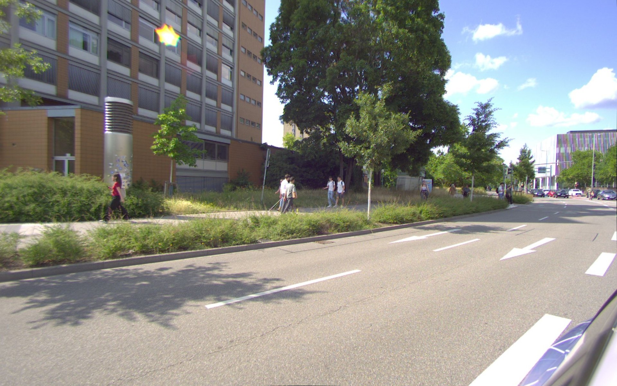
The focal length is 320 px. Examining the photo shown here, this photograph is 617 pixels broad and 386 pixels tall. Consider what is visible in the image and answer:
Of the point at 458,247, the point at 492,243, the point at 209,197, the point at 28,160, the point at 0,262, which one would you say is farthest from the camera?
the point at 28,160

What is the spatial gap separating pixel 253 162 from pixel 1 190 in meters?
21.5

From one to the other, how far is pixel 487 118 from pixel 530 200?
17.6 metres

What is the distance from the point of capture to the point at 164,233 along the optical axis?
23.2ft

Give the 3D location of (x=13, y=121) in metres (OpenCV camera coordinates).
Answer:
(-17.03, -3.84, 18.71)

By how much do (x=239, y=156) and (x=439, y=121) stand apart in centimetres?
1698

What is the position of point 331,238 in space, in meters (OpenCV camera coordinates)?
(0.81, 1.43, 9.56)

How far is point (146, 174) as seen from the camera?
68.0 feet

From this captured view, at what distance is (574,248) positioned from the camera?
26.7 feet

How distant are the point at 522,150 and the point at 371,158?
3054 centimetres

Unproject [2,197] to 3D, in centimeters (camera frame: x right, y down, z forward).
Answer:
(-953, 26, 1005)

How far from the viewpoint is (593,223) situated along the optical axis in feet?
46.0

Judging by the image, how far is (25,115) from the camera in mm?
18416

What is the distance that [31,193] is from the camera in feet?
33.8

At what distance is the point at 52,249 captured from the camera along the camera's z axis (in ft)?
19.0

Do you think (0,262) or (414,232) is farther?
(414,232)

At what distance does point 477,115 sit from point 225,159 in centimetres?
1951

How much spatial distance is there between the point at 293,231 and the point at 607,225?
13.6m

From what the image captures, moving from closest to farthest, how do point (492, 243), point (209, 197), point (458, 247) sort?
point (458, 247)
point (492, 243)
point (209, 197)

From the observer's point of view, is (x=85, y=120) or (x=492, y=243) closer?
(x=492, y=243)

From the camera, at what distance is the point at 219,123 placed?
46.1 m

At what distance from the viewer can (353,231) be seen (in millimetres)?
10492

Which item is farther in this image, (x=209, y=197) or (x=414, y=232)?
(x=209, y=197)
